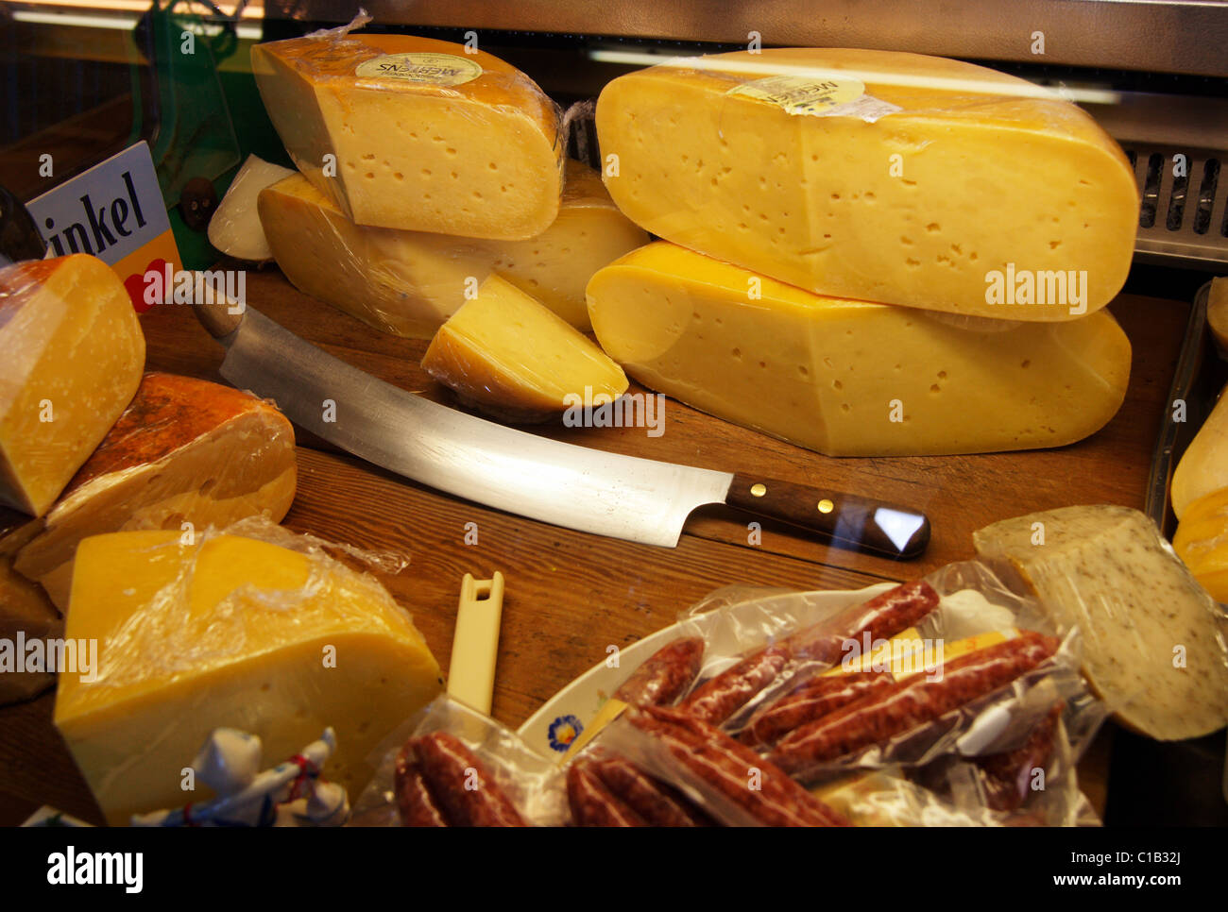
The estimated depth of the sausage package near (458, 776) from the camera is 609 mm.
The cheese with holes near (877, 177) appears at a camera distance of 804 mm.
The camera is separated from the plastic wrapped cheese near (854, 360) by 856 mm.
